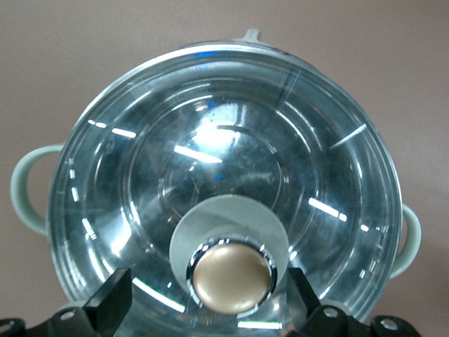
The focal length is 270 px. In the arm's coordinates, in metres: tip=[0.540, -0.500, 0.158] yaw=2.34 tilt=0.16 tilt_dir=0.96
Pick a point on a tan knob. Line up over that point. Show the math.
Tan knob: at (231, 280)
Going straight down, the gripper lands at: (209, 274)
Offset right in the picture ≈ 0.012 m
Offset up in the picture ≈ 0.018 m, after correcting for the viewing angle (in raw pixels, the point is below the landing spot)
Picture right, in the arm's axes = (cos(yaw), sin(yaw)) = (cos(2.34), sin(2.34)) = (-0.696, 0.718)
Picture up, in the arm's axes = (-sin(yaw), cos(yaw)) = (-0.718, -0.696)
Move = offset right × picture right + offset up × picture up = 0.012 × (-0.696, 0.718) + 0.018 × (-0.718, -0.696) = (-0.021, -0.004) m
Goal = tip + move = (0.540, -0.500) + (-0.021, -0.004) = (0.519, -0.504) m
Distance to move = √((-0.021)² + (-0.004)²) = 0.021 m
Lined up before the move (within 0.02 m)? 0.021 ≥ 0.02, so no
